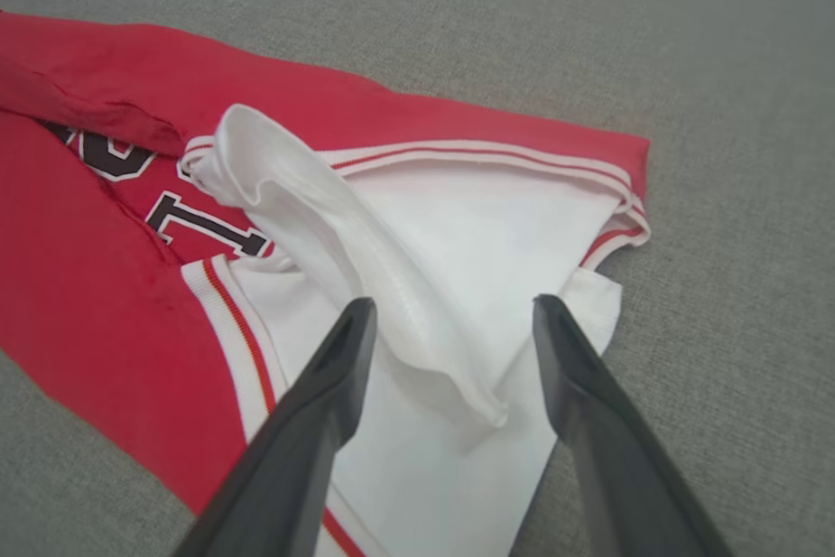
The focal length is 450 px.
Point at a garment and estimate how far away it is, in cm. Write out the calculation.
Position in the image: (117, 272)
Edges: (173, 490), (273, 59)
Apparent size = sqrt((273 - 173)**2 + (490 - 59)**2) = 442 px
Real size ~ 17.3 cm
Depth = focal length * real size / apparent size = 450 * 17.3 / 442 = 17.6 cm
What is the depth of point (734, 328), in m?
0.149
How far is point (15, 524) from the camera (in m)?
0.150
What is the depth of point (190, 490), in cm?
14.3
